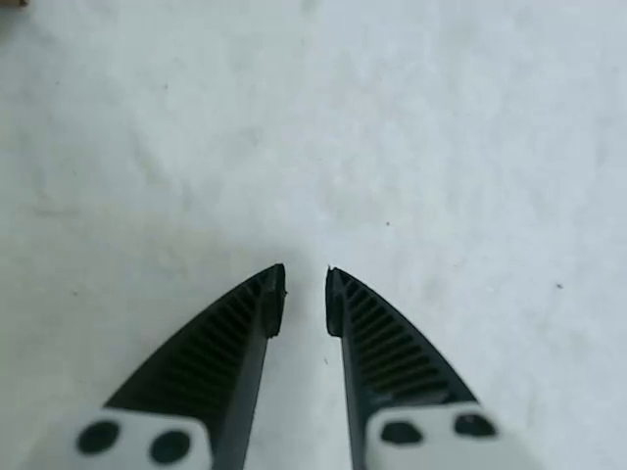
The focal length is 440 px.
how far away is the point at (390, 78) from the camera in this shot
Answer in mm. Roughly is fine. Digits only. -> 157
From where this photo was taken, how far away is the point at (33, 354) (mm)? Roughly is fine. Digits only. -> 141
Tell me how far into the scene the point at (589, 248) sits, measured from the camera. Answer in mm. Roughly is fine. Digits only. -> 161
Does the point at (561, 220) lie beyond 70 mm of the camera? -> yes
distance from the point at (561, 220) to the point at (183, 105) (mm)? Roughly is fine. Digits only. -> 138
